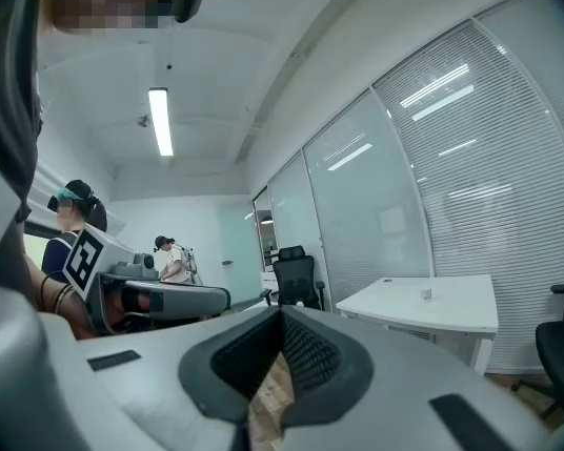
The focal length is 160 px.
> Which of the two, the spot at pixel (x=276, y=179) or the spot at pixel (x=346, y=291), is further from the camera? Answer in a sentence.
Measured from the camera, the farther of the spot at pixel (x=276, y=179) and the spot at pixel (x=346, y=291) is the spot at pixel (x=276, y=179).
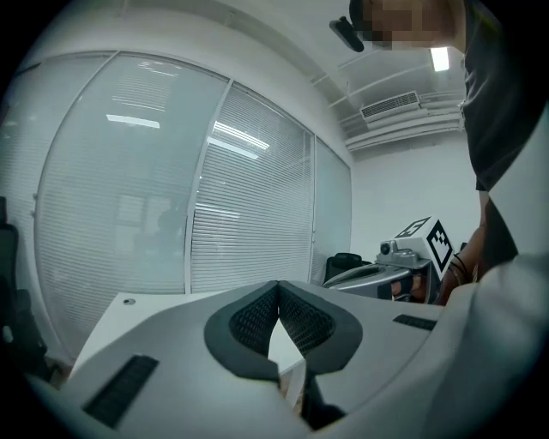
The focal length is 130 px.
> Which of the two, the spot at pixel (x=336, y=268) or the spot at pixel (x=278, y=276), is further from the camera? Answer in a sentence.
Measured from the camera, the farther of the spot at pixel (x=336, y=268) and the spot at pixel (x=278, y=276) is the spot at pixel (x=336, y=268).
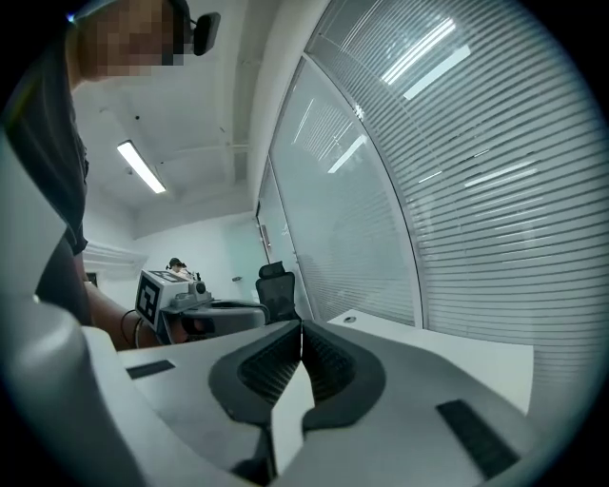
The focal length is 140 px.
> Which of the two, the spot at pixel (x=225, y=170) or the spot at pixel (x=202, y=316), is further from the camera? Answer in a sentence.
Measured from the camera, the farther of the spot at pixel (x=225, y=170) and the spot at pixel (x=202, y=316) is the spot at pixel (x=225, y=170).
